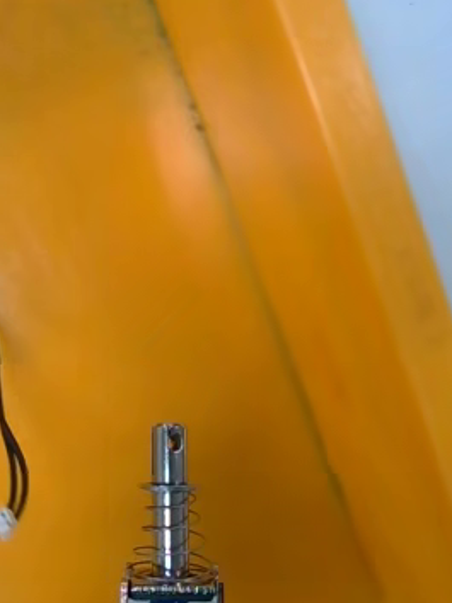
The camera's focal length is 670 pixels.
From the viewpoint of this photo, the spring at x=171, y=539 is 103 millimetres away.
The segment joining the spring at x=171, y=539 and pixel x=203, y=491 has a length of 110 millimetres.
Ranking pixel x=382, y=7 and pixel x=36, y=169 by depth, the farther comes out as pixel x=382, y=7.
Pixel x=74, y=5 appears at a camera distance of 199 millimetres.
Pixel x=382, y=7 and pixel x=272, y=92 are 89 millimetres apart.
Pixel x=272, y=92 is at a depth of 162 millimetres.
